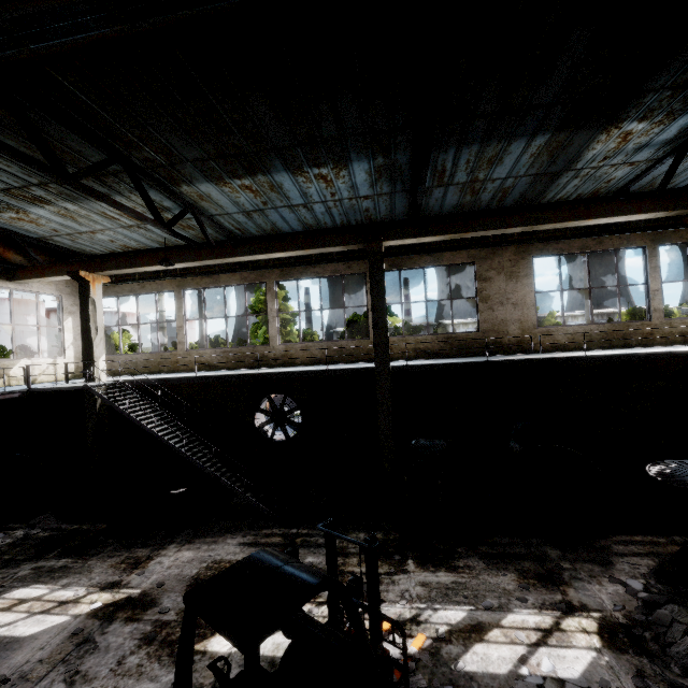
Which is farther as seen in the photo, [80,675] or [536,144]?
[536,144]

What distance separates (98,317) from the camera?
474 inches

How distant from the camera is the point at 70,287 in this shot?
1474 cm

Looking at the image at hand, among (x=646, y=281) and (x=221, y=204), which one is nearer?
(x=221, y=204)

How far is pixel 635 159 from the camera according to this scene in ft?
32.2

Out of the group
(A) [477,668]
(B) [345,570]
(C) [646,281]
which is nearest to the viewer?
(A) [477,668]

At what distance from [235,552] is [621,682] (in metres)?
7.27

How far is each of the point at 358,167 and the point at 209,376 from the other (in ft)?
26.6

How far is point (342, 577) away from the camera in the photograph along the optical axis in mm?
7059

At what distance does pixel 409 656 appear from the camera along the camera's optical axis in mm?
5109

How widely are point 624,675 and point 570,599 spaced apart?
4.68ft

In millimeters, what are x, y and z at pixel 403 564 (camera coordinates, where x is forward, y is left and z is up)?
(7352, -1275, -4721)

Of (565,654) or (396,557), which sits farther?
(396,557)

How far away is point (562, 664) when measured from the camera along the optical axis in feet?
16.1

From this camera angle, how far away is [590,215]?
9.44 metres

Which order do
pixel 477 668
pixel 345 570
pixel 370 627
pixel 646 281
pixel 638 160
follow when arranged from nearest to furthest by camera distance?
pixel 370 627, pixel 477 668, pixel 345 570, pixel 638 160, pixel 646 281

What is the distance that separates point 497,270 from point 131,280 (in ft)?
49.2

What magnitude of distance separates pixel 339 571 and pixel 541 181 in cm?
1226

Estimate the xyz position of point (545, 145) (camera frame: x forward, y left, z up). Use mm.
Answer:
(8883, -5205, 5121)

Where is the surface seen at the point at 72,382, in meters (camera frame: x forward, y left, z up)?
(12.65, 9.98, -1.40)

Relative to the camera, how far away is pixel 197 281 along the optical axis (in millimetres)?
14516

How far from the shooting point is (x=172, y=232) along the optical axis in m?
9.85

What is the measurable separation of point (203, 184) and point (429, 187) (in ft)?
22.2
